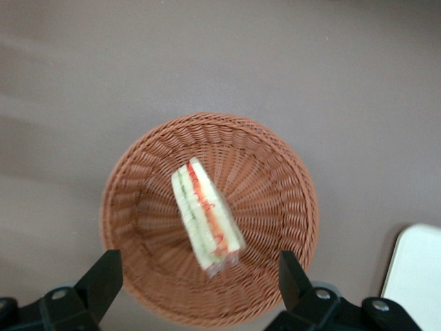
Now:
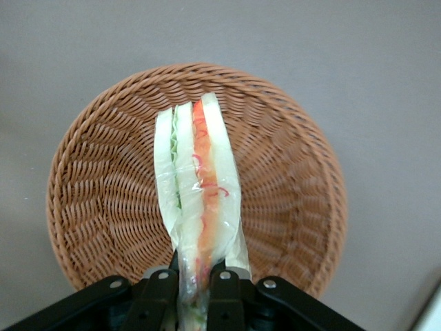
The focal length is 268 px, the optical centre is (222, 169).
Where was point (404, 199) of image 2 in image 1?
[356, 183]
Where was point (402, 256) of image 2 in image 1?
[364, 224]
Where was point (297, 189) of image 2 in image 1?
[279, 188]
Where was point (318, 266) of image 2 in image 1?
[304, 239]
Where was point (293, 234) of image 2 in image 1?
[283, 222]
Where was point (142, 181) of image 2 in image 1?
[167, 202]
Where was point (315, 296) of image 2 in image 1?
[307, 261]
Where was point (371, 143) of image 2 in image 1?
[325, 147]
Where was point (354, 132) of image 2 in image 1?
[312, 141]
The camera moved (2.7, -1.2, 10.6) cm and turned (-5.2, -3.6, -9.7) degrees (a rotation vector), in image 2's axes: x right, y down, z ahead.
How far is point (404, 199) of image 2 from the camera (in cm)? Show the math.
Same point in image 1: (356, 183)
Lens distortion: small
Without the rotation = (356, 183) rotated by (5.2, 3.6, 9.7) degrees = (375, 183)
Disparity in x = 375 - 404 = -29 px
Pixels from centre = 375 - 222 = 153 px
Depth = (focal length * move right - pixels from centre * move ahead) / disparity = (268 * 2.7 - 153 * 10.6) / (-29) = (723.6 - 1621.8) / (-29) = -898.2 / (-29) = 31.0 cm
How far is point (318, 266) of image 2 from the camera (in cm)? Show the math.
Same point in image 1: (304, 239)
Lens distortion: small
Without the rotation = (304, 239) rotated by (5.2, 3.6, 9.7) degrees = (310, 229)
Disparity in y = 229 - 266 = -37 px
Pixels from centre = 229 - 169 = 60 px
Depth = (focal length * move down - pixels from centre * move ahead) / disparity = (268 * (-1.2) - 60 * 10.6) / (-37) = (-321.6 - 636) / (-37) = -957.6 / (-37) = 25.9 cm
